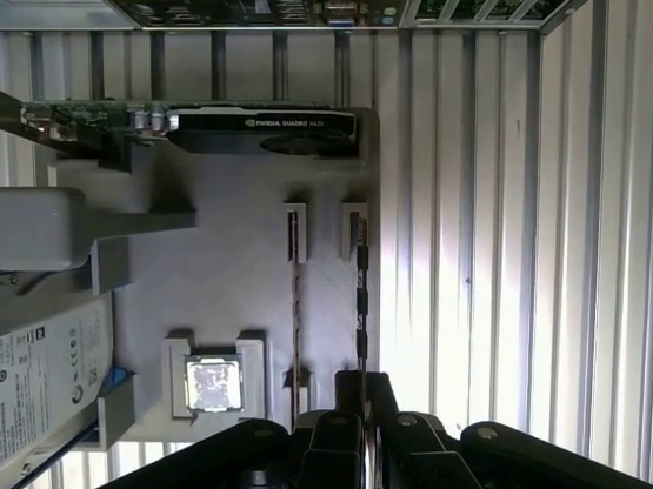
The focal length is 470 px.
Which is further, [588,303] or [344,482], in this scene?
[588,303]

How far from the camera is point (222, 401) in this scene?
0.290m

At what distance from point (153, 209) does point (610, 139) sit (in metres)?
0.289

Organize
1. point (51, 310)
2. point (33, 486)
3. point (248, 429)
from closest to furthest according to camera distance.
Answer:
point (248, 429) < point (51, 310) < point (33, 486)

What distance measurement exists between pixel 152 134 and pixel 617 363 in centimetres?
31.5

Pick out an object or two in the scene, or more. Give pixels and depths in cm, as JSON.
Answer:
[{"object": "upright graphics card", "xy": [188, 128], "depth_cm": 21.5}]

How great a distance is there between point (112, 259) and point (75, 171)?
0.215 feet

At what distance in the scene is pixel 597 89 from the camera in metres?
0.283

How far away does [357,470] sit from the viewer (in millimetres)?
87

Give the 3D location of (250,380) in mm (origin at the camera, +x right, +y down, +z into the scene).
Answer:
(-48, 85, 290)

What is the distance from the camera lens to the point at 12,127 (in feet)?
0.676

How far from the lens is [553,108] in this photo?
284mm

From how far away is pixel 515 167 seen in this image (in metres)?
0.288

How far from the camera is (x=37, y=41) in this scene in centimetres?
29.2

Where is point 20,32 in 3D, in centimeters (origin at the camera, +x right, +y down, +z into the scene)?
(-19.3, -13.4, 29.1)

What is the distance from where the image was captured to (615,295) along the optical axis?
29.5 centimetres

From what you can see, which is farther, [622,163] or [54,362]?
[622,163]

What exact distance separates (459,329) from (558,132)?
13.8 cm
